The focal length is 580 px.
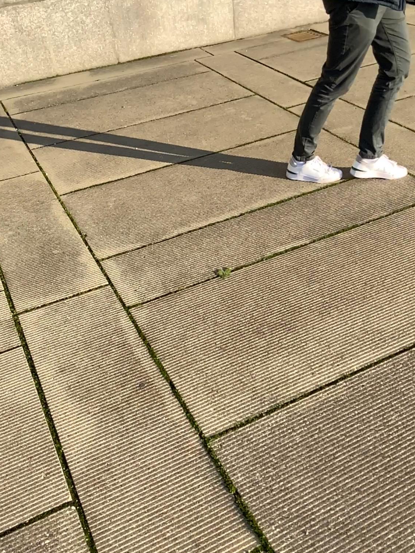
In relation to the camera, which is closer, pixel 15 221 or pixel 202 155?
pixel 15 221

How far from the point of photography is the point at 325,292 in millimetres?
2302

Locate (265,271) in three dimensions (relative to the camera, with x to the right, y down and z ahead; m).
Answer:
(0.24, -0.02, 2.46)

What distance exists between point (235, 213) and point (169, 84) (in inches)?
87.1

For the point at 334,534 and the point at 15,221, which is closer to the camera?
the point at 334,534

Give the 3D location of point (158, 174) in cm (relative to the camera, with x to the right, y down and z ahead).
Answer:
(-28, -59, 332)

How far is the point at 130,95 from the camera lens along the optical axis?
449 cm

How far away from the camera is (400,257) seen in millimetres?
2461

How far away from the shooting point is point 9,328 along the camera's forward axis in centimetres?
229

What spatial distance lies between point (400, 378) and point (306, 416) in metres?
0.35

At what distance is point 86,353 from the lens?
84.0 inches

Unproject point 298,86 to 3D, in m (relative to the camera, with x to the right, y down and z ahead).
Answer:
(0.68, -1.43, 4.31)

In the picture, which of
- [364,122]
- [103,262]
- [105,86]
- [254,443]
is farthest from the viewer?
[105,86]

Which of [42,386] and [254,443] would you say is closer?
[254,443]

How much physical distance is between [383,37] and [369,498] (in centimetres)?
207

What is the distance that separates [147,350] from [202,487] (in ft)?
1.90

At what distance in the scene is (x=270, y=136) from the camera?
11.8 ft

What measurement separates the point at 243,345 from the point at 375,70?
1672 millimetres

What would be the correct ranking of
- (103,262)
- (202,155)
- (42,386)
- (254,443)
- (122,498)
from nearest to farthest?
(122,498) → (254,443) → (42,386) → (103,262) → (202,155)

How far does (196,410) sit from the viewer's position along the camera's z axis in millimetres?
1866

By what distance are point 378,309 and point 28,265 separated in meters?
1.53

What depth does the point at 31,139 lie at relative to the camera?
3893 mm

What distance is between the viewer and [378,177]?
119 inches
